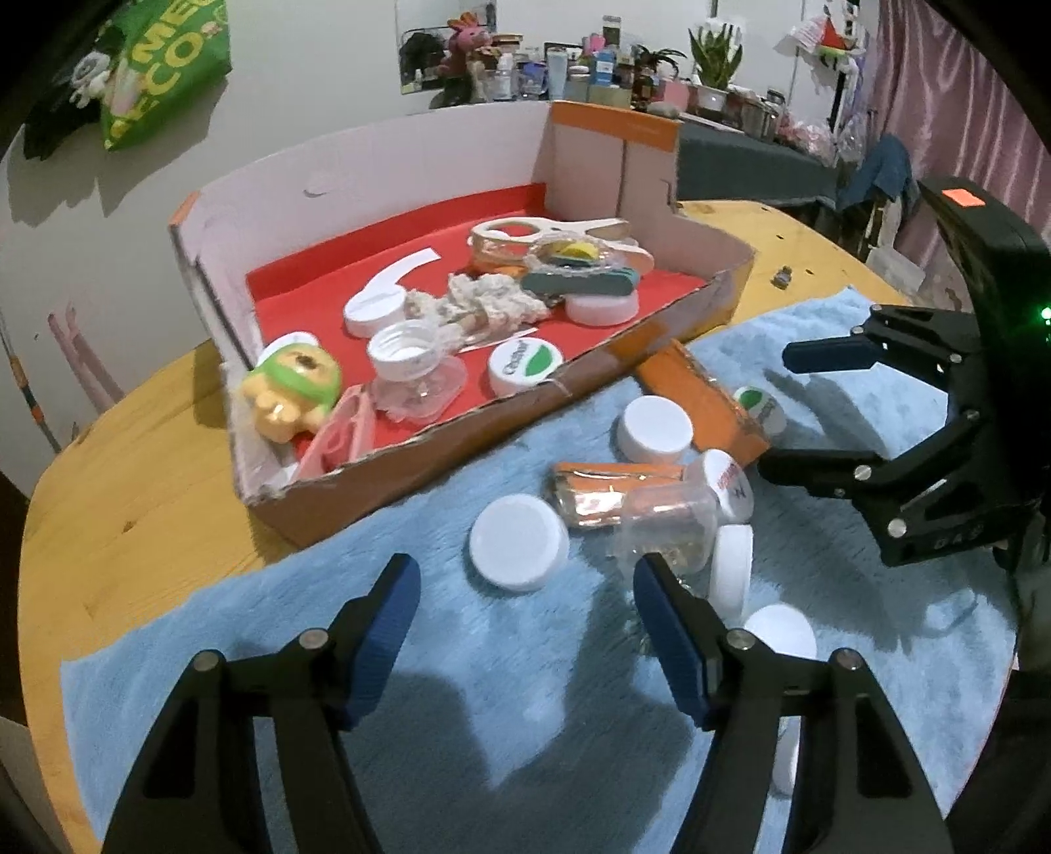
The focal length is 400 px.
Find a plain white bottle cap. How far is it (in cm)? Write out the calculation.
Location: (519, 540)
Opposite edges: (484, 577), (553, 508)
Size in the image = √((553 − 484)² + (577 − 508)²) = 98 px
Physical size ≈ 3.1 cm
Distance from the camera = focal length × physical size / size in the image = 400 × 3.1 / 98 = 12.7 cm
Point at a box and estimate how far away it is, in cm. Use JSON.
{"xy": [319, 197], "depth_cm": 20.4}
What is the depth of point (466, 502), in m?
0.145
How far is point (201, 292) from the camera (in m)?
0.125
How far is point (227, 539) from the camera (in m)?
0.144
